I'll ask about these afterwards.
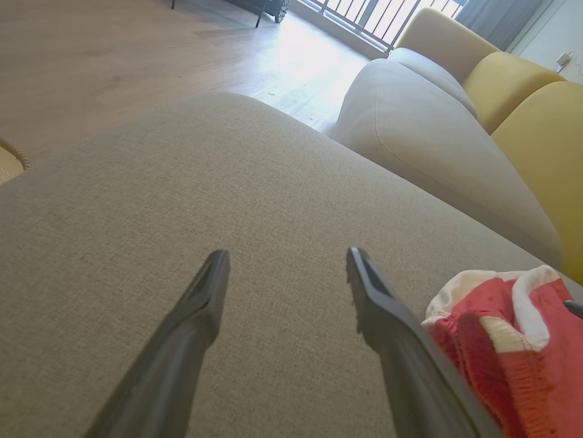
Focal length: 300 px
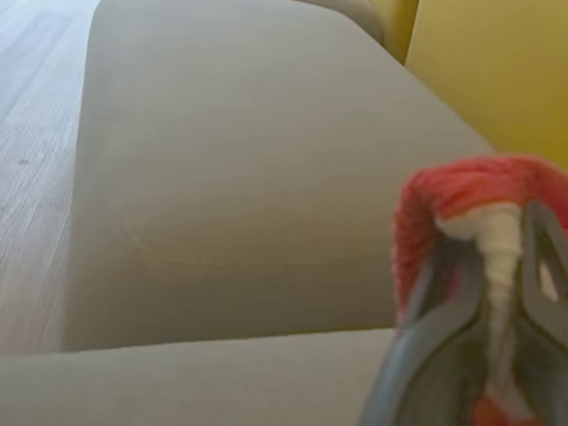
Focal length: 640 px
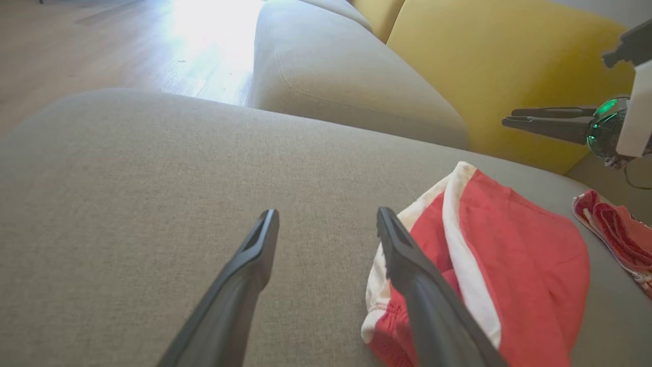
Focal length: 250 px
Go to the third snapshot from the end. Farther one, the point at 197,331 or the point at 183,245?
Measured from the camera, the farther of the point at 197,331 and the point at 183,245 is the point at 183,245.

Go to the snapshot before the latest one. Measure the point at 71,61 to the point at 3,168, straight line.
The distance from the point at 71,61 to the point at 3,168 is 620 mm.

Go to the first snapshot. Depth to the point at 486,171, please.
Seen from the camera, the point at 486,171 lies at a depth of 728 mm.

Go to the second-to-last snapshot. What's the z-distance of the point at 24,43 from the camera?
The camera sees the point at 24,43 at a depth of 2003 mm.

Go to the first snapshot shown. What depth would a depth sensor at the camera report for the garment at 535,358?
The estimated depth of the garment at 535,358 from the camera is 162 mm.

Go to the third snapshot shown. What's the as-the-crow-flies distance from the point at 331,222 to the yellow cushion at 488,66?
Measured point to point, the point at 331,222 and the yellow cushion at 488,66 are 797 mm apart.

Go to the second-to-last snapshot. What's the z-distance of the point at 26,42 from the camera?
The camera is separated from the point at 26,42 by 2024 mm.

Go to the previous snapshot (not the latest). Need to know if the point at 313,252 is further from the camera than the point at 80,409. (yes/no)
yes

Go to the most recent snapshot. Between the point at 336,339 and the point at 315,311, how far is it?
The actual distance between the point at 315,311 and the point at 336,339 is close to 21 mm.

